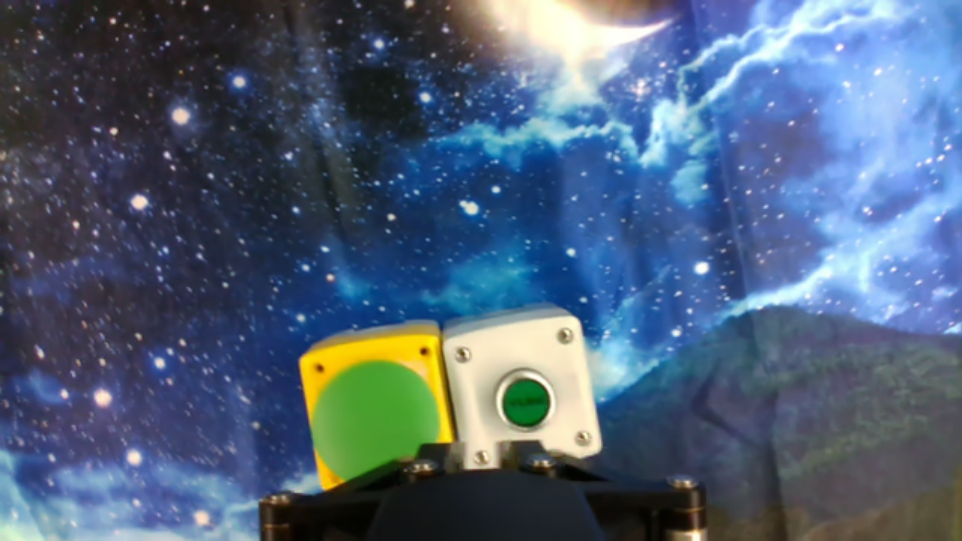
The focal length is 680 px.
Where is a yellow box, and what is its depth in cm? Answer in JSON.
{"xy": [372, 370], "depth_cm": 32.1}
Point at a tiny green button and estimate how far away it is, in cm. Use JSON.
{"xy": [526, 403], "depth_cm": 33.1}
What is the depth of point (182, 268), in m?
0.393
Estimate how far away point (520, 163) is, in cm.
40.4
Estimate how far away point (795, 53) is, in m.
0.412
